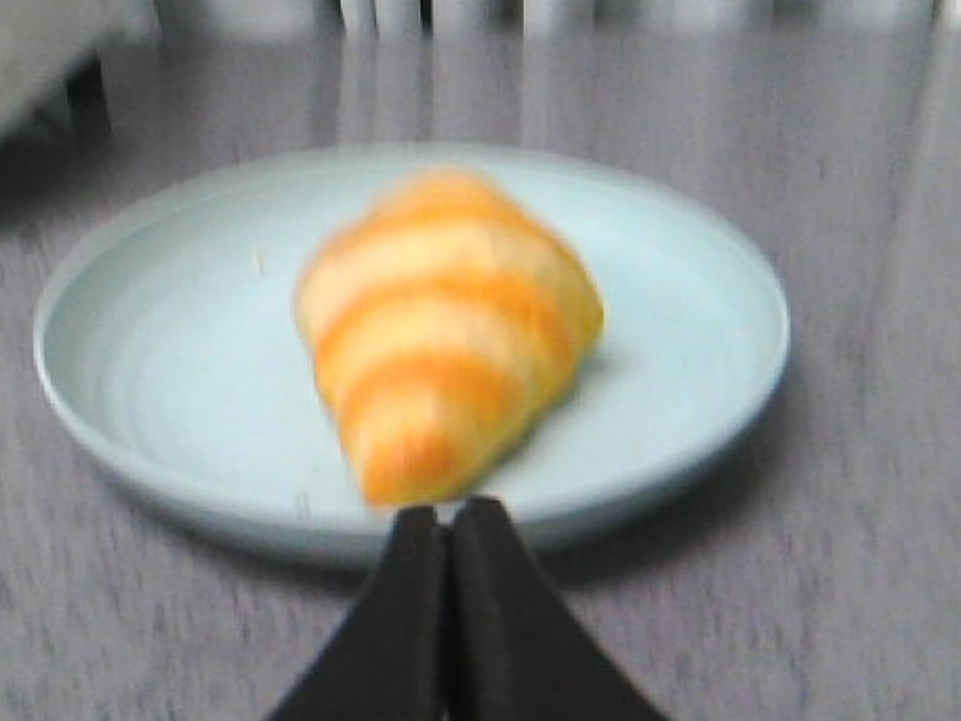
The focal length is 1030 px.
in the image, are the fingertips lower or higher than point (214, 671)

higher

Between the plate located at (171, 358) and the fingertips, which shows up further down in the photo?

the fingertips

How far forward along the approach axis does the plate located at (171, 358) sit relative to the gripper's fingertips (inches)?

7 inches

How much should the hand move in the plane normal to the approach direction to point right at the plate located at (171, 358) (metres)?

left 0.08 metres; down 0.05 metres

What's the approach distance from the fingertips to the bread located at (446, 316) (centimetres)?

14 centimetres

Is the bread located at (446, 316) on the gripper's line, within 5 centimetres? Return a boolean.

true

